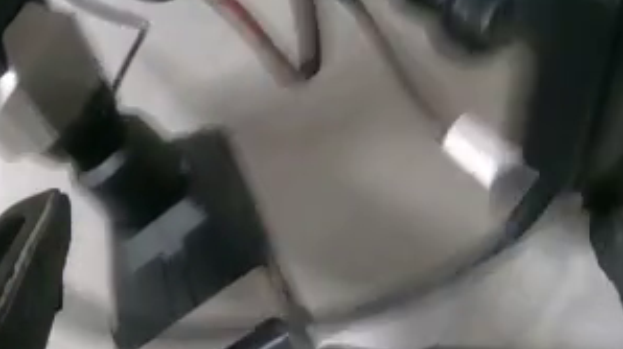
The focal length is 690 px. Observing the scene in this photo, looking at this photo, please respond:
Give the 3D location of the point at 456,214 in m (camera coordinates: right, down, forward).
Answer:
(0.195, 0.055, 0.937)

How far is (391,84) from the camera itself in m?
0.790

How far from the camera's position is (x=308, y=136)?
2.650ft

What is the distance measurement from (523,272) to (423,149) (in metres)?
0.246

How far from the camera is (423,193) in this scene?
0.901 m

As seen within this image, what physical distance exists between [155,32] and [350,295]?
0.480 meters

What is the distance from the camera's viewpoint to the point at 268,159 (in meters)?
0.816

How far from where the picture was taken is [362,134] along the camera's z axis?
32.38 inches

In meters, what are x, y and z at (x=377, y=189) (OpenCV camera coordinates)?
(0.082, 0.020, 0.882)

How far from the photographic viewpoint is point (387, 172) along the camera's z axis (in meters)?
0.868

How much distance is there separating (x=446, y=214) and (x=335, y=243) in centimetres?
15.4

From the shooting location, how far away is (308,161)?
0.832 metres

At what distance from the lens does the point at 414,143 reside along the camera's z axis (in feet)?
2.782

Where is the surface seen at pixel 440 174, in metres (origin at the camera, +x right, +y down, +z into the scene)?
(0.162, 0.001, 0.887)

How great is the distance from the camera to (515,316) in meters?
0.912
